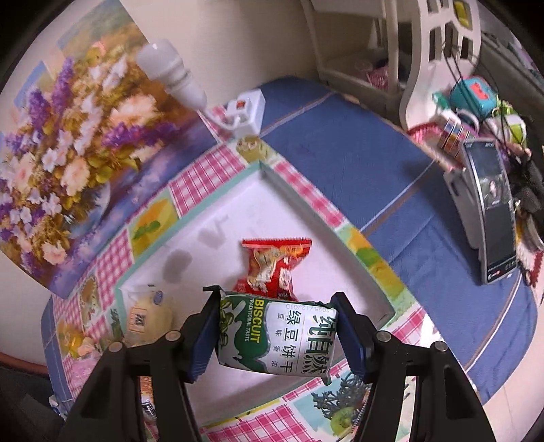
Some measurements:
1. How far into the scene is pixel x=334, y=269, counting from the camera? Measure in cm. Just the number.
20.8
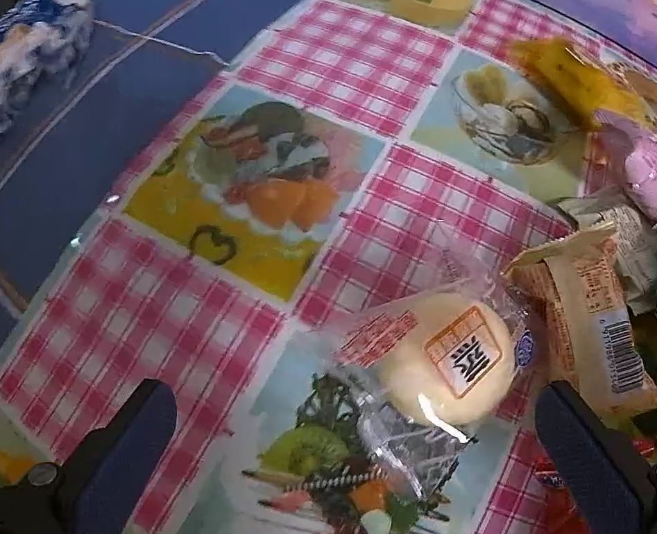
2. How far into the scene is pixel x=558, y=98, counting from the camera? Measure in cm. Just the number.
27.3
